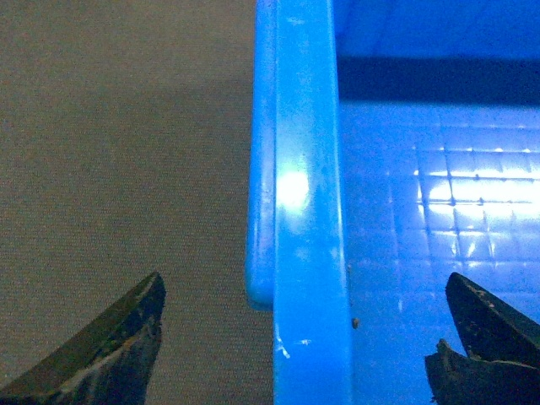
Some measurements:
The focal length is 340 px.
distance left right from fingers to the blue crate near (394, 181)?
7.6 cm right
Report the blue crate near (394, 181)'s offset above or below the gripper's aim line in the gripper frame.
3.6 cm down
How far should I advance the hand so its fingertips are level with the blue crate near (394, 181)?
14.6 cm
